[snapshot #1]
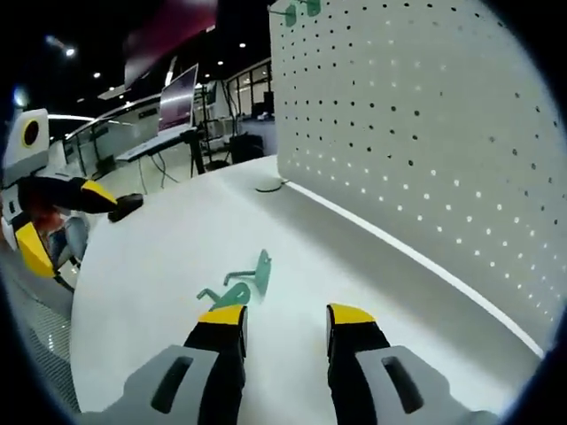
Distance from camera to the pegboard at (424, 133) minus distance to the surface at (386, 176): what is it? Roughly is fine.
-0.06 meters
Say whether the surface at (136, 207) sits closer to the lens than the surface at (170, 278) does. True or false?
false
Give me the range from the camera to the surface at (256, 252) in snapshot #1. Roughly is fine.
0.20 meters
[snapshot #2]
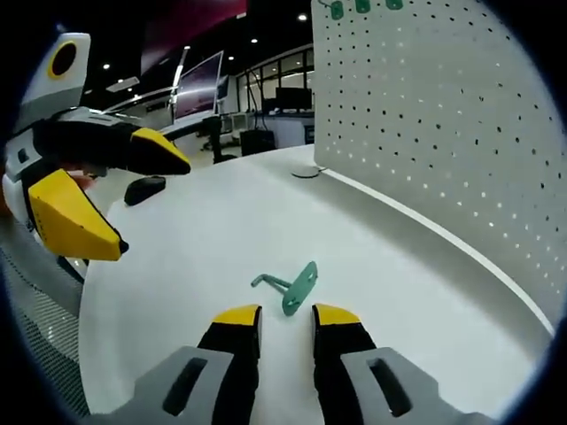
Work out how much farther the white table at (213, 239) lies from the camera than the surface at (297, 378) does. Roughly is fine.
0.11 meters
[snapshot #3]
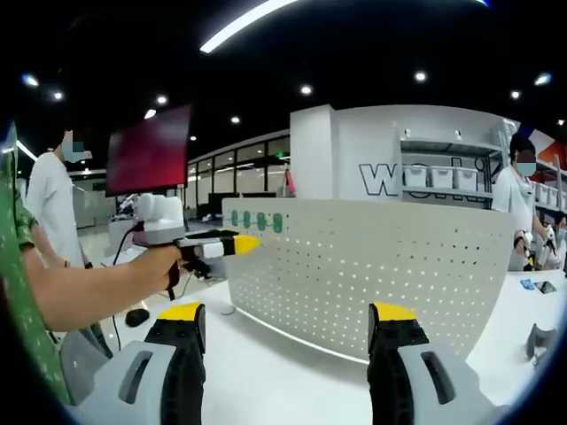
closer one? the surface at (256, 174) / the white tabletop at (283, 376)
the white tabletop at (283, 376)
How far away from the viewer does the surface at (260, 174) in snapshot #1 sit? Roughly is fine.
0.41 meters
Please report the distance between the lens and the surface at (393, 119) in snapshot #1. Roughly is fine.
0.14 meters
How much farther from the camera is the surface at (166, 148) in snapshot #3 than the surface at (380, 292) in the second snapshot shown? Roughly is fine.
0.47 meters
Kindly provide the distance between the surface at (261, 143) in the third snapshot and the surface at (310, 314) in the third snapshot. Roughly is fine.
4.27 meters
